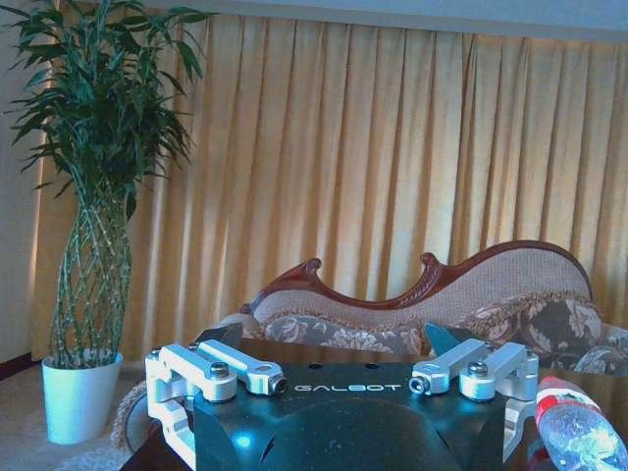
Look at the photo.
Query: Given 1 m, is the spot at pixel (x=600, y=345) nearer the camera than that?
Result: No.
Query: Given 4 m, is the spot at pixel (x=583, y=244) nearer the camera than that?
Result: Yes.
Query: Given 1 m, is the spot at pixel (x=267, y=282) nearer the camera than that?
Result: No.
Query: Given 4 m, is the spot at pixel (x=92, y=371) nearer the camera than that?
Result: Yes.
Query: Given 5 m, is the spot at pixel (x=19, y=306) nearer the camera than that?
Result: Yes.
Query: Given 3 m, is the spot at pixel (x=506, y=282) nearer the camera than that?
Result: Yes.
